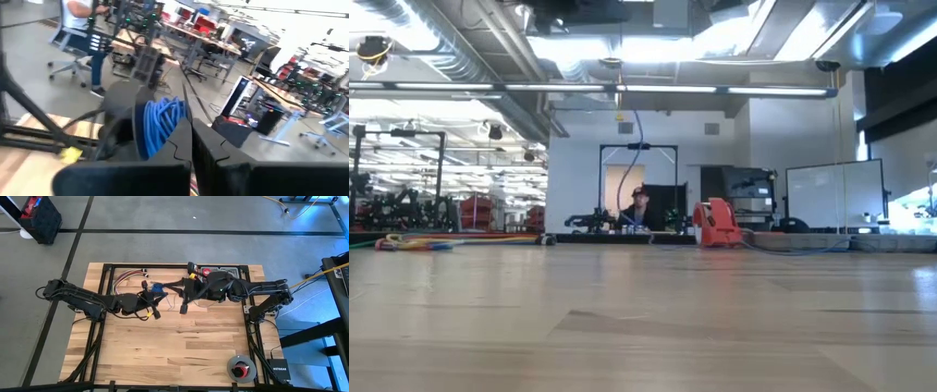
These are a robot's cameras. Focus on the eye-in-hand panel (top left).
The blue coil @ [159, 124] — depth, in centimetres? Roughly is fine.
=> Depth: 12 centimetres.
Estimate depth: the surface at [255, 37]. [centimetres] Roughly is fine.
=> 483 centimetres or so.
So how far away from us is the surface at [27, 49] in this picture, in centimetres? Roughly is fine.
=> Looks like 288 centimetres.
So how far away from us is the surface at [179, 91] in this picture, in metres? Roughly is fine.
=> It's roughly 3.64 metres from the lens.
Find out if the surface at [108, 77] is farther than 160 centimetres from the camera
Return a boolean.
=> true
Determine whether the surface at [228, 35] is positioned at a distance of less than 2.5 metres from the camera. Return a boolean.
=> false
